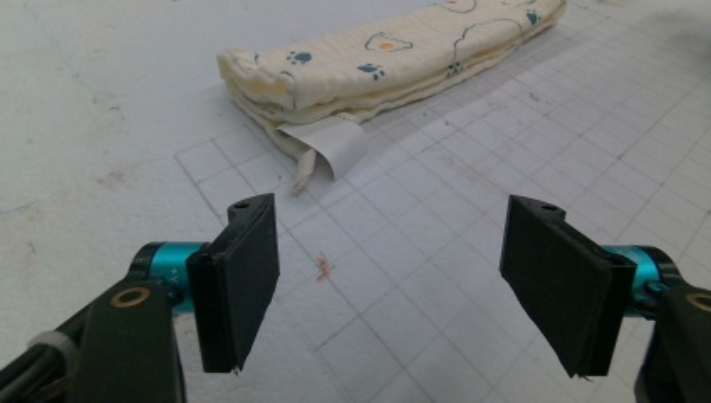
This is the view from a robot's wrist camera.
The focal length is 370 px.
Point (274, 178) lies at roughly 0.176 m from the camera.
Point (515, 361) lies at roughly 0.132 m from the camera.
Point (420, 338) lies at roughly 0.134 m from the camera.
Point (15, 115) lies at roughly 0.189 m from the camera.
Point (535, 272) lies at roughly 0.088 m from the camera.
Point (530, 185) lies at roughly 0.190 m from the camera.
